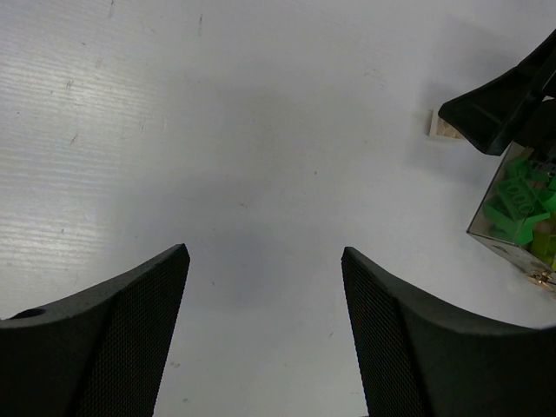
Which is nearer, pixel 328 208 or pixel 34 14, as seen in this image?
pixel 34 14

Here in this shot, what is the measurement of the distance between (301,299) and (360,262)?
0.775ft

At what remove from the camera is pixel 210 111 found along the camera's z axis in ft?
0.930

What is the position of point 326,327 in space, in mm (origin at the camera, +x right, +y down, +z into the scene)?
(53, 126, 365)

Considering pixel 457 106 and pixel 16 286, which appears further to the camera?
pixel 457 106

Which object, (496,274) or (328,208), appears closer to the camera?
(328,208)

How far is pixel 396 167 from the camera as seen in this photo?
36.1cm

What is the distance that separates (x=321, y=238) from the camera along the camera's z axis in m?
0.343

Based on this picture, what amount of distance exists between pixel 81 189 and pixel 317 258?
0.721ft

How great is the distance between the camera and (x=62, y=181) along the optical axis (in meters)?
0.254

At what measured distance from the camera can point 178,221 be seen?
0.950 ft

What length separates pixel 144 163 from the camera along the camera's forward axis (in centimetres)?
27.2

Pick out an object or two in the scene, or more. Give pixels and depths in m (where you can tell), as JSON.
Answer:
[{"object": "green-filled bin", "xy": [519, 204], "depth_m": 0.380}, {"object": "tan lego", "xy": [445, 126]}]

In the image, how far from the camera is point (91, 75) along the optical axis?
0.249 metres

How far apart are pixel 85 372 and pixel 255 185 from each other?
0.801 feet

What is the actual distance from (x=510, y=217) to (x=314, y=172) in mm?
240

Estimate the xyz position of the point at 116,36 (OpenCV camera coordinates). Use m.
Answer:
(-0.119, -0.129, 0.250)

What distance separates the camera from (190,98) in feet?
0.906
